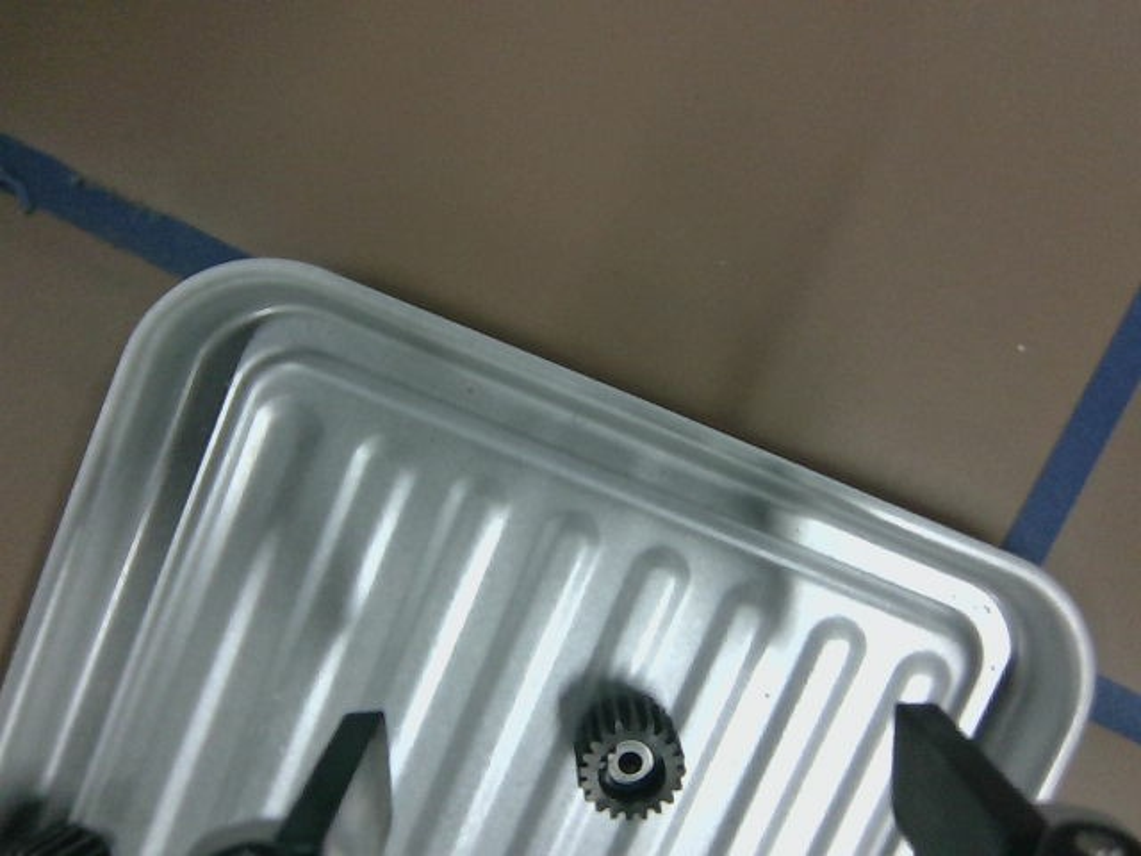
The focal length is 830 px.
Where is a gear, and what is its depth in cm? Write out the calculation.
Position in the image: (628, 748)
Endpoints: (577, 771), (679, 742)
Span in pixels = sqrt((679 - 577)**2 + (771 - 742)**2) = 106 px
True span ~ 2.1 cm
Depth = focal length * true span / span in pixels = 830 * 2.1 / 106 = 16.4 cm
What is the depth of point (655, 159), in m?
0.164
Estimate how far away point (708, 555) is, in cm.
17.1
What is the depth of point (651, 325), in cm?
16.7
